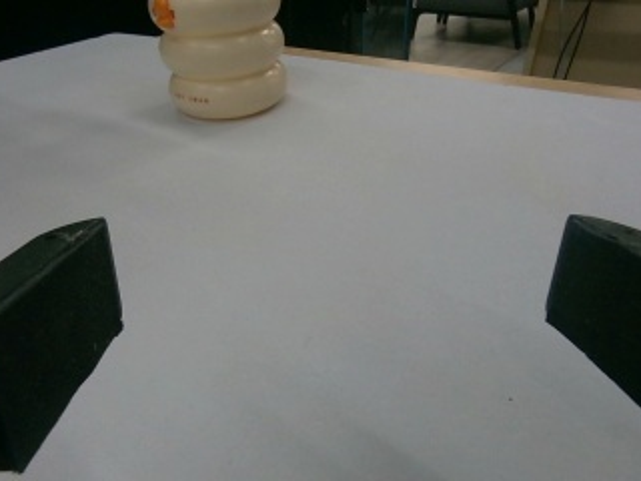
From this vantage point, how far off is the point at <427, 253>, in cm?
21.2 centimeters
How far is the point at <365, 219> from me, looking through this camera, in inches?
9.3 inches
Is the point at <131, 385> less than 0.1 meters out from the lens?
no
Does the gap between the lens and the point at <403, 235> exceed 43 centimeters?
no
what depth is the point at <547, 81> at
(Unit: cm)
45.3 centimeters
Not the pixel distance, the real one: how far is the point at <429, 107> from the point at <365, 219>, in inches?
6.8 inches
